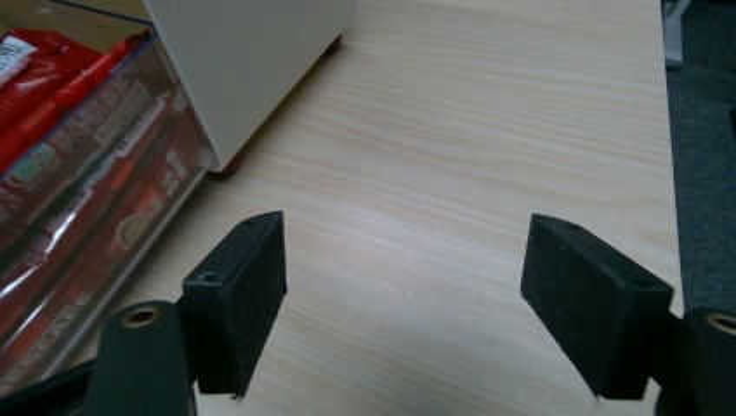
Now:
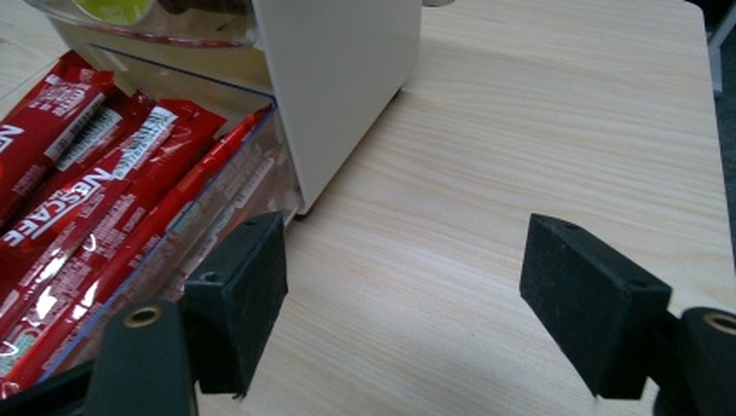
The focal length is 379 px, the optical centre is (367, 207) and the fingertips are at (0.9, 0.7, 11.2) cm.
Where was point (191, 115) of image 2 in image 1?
[58, 48]
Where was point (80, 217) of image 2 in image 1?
out of view
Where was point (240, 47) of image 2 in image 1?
out of view
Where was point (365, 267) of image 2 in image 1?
[300, 231]
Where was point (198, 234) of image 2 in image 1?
[61, 185]
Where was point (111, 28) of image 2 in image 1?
out of view
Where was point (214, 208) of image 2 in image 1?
[80, 154]
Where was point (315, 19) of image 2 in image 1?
out of view
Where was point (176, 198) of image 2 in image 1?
[17, 138]
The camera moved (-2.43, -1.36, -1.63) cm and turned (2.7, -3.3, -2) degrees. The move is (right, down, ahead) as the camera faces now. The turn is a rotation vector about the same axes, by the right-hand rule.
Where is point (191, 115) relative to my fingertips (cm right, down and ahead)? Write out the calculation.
Same point in image 1: (58, 48)
Lens distortion: small
Corrected for the turn = (58, 48) rotated by (-2.7, 3.3, 2) degrees = (103, 65)
Parallax in x = 103 - 191 = -88 px
Pixels from centre = 103 - 367 = -264 px
Depth = (focal length * move right - pixels from centre * move ahead) / parallax = (379 * (-2.43) - (-264) * (-1.63)) / (-88) = (-920.97 - 430.32) / (-88) = -1351.29 / (-88) = 15.4 cm
Right of the camera = (x - centre x) * depth / focal length = (191 - 367) * 15.4 / 379 = -7.2 cm
Down from the camera = (y - centre y) * depth / focal length = (115 - 207) * 15.4 / 379 = -3.7 cm
From the fingertips = (right, down, depth) - fingertips = (-7.2, -3.7, 15.4) - (0.9, 0.7, 11.2) = (-8.1, -4.4, 4.2) cm
Would closing now pinch that exact spot? no
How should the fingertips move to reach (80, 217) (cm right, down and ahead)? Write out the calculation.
Same point in image 1: out of view, so can't triangulate
Estimated depth ≈ 12.4 cm
Right of the camera = (x - centre x) * depth / focal length = (80 - 367) * 12.4 / 379 = -9.4 cm
Down from the camera = (y - centre y) * depth / focal length = (217 - 207) * 12.4 / 379 = 0.3 cm
From the fingertips = (right, down, depth) - fingertips = (-9.4, 0.3, 12.4) - (0.9, 0.7, 11.2) = (-10.3, -0.4, 1.2) cm
Would closing now pinch that exact spot? no
